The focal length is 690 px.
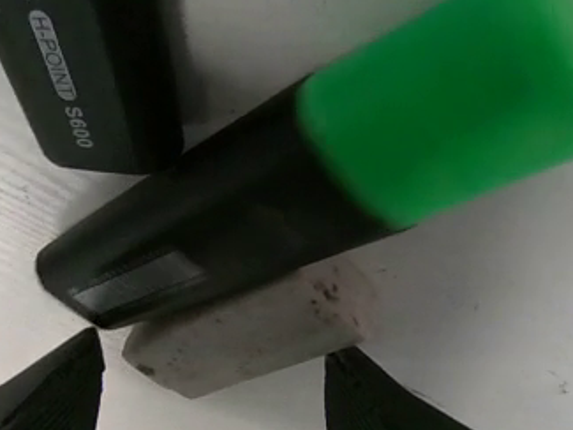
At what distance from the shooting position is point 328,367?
0.137 meters

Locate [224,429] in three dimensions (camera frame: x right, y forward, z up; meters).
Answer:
(-0.017, 0.186, -0.059)

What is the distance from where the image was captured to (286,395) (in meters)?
0.167

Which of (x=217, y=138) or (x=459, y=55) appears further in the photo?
(x=217, y=138)

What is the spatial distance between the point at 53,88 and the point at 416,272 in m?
0.070

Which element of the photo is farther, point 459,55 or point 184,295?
point 184,295

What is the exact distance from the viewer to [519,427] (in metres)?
0.157

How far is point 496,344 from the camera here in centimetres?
13.7

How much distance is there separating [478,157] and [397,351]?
0.220ft

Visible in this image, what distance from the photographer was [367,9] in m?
0.092

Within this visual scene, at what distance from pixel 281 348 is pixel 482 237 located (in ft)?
0.141

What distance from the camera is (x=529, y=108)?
0.081 metres

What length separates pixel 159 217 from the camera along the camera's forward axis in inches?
4.35

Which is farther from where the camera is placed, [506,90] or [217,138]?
[217,138]

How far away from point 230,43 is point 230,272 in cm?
3.7

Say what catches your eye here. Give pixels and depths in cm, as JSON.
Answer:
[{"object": "green-capped highlighter", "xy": [348, 187], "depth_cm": 9.5}, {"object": "pale eraser", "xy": [268, 318], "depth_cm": 12.7}]

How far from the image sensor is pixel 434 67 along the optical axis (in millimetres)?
83

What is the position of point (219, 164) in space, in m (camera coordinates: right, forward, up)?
(-0.010, 0.101, 0.007)
